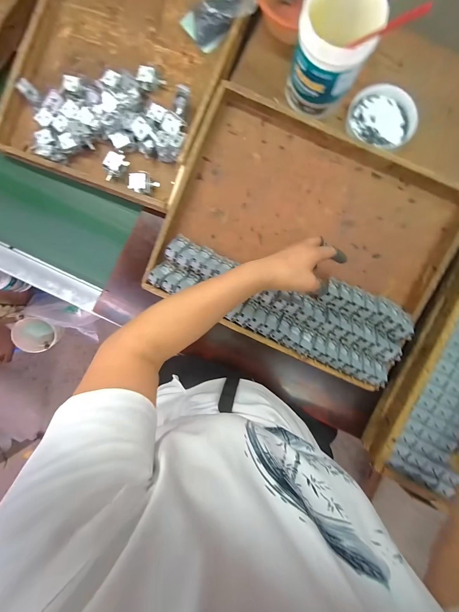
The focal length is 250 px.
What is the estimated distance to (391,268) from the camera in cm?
48.2

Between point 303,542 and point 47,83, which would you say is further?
point 47,83

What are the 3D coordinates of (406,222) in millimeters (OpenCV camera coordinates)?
(329, -156, 463)

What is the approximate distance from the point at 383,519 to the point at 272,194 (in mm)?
1222

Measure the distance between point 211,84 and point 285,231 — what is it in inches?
12.42

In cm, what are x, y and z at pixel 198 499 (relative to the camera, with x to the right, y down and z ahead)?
(-2.2, 13.9, 17.9)

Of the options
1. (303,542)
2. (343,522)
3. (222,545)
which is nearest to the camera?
(222,545)

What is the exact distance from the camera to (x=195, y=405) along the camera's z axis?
0.41 m

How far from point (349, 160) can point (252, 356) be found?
41.2 cm

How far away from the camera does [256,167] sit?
18.70 inches

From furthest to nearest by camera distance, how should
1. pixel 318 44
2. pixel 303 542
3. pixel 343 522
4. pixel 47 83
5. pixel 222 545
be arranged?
pixel 47 83
pixel 318 44
pixel 343 522
pixel 303 542
pixel 222 545

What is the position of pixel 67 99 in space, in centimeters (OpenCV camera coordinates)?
(-32.1, -40.8, 49.4)

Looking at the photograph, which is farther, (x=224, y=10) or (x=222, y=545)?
(x=224, y=10)

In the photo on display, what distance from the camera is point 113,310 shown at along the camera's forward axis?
0.53 metres

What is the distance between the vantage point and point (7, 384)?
1.21 metres

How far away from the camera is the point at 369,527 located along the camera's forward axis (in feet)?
0.75

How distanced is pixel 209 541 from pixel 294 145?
0.55 m

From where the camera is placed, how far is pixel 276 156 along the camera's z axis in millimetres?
467

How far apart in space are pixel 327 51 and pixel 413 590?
627mm

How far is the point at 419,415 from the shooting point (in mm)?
437

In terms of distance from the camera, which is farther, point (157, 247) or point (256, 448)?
point (157, 247)

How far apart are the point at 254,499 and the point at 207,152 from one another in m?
0.53

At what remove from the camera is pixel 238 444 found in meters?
0.24
